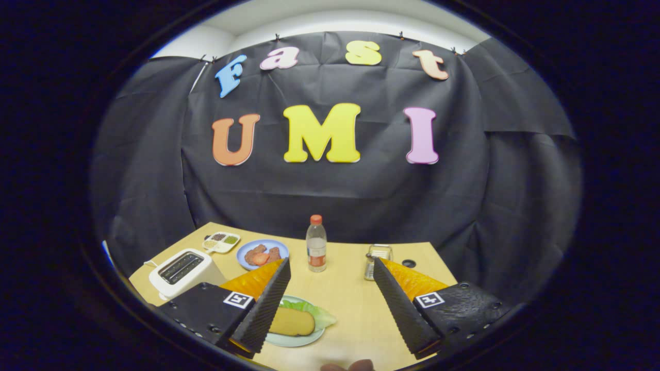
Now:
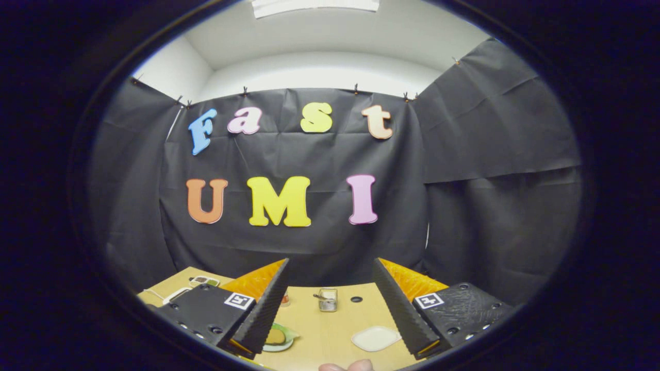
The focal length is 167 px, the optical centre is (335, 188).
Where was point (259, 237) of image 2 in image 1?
[294, 177]
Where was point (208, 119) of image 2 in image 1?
[237, 64]
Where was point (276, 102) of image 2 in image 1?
[315, 41]
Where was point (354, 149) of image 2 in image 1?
[409, 84]
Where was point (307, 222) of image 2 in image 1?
[355, 157]
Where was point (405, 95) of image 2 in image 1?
[453, 49]
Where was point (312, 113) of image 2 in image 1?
[357, 48]
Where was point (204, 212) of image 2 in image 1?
[231, 153]
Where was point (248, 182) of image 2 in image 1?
[285, 112]
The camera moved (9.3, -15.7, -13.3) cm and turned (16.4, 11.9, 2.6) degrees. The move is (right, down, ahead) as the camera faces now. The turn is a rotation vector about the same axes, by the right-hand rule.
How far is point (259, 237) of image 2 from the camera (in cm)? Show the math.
In image 1: (294, 177)
Lens distortion: too large to triangulate
Estimated depth ~ 86.5 cm
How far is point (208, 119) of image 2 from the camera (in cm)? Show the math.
In image 1: (237, 64)
Lens distortion: too large to triangulate
Estimated depth ~ 85.8 cm
